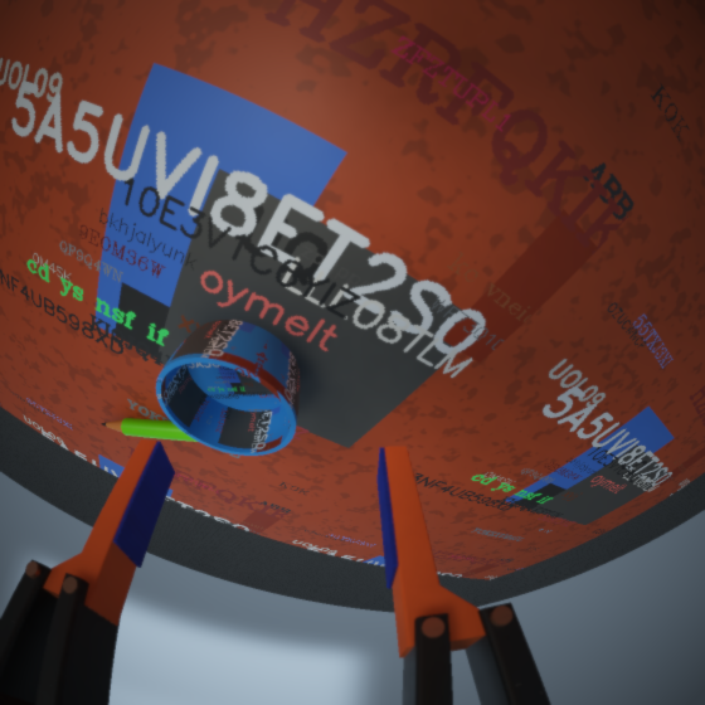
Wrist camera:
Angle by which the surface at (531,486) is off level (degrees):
0
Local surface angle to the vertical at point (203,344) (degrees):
4
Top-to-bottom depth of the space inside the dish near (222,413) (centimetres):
2.3
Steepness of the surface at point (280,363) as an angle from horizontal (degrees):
84
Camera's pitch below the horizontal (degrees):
49
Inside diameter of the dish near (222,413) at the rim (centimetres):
5.5
